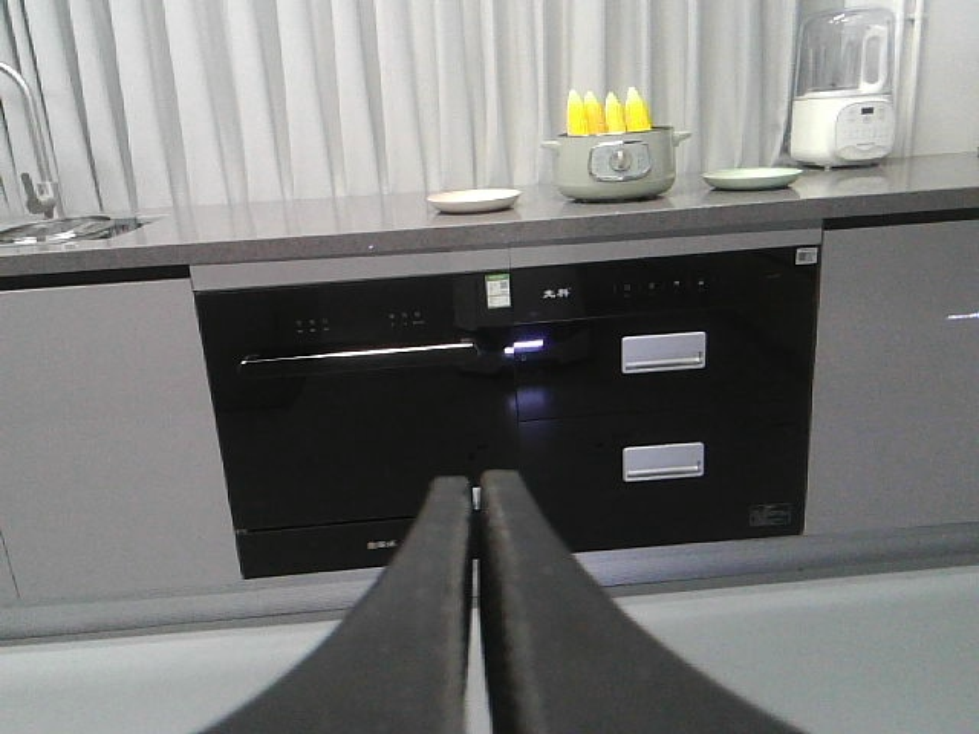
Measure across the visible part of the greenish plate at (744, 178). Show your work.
Physical size ≈ 18.1 cm
Opposite edges: (704, 178), (797, 178)
Size in the image = 797 - 704 = 93 px
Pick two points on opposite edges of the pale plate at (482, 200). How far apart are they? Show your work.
Physical size ≈ 17.9 cm
Opposite edges: (430, 203), (519, 198)
Size in the image = sqrt((519 - 430)^2 + (203 - 198)^2) = 89 px
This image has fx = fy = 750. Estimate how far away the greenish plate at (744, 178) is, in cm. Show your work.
Distance from the camera = focal length * physical size / size in the image = 750 * 18.1 / 93 = 146.0 cm
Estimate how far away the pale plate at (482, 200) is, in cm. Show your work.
Distance from the camera = focal length * physical size / size in the image = 750 * 17.9 / 89 = 150.8 cm
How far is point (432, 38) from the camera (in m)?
1.884
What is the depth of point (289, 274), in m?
1.398
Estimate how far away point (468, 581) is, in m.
0.090
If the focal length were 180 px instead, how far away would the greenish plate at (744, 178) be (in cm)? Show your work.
Distance from the camera = focal length * physical size / size in the image = 180 * 18.1 / 93 = 35.0 cm
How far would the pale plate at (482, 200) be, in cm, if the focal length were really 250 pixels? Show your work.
Distance from the camera = focal length * physical size / size in the image = 250 * 17.9 / 89 = 50.3 cm
